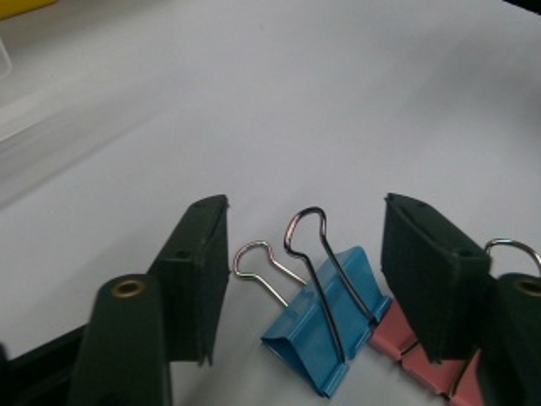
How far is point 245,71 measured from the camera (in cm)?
20.8

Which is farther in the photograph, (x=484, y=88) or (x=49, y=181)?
(x=484, y=88)

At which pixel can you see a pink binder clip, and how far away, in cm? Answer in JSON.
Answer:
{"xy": [408, 351], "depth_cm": 12.1}

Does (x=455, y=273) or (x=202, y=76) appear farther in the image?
(x=202, y=76)

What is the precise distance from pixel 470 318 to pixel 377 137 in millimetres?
133

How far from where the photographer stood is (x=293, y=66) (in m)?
0.218

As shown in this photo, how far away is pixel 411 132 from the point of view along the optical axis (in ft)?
0.653

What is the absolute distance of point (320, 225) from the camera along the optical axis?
14.6 centimetres

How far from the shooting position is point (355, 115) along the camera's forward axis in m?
0.201

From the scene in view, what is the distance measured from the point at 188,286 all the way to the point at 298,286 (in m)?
0.073

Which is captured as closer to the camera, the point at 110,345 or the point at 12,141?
the point at 110,345

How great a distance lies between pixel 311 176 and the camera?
17.0cm

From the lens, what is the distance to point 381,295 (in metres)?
0.132

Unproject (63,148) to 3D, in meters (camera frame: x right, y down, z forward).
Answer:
(-0.089, -0.024, 0.157)

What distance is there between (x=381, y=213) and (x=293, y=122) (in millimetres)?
65

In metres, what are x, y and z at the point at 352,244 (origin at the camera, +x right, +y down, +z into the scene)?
(0.034, 0.017, 0.152)

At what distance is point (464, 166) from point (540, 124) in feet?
0.253

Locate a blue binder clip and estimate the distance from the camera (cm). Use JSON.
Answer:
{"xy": [325, 325], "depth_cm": 11.4}

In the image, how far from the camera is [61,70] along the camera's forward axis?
0.185m
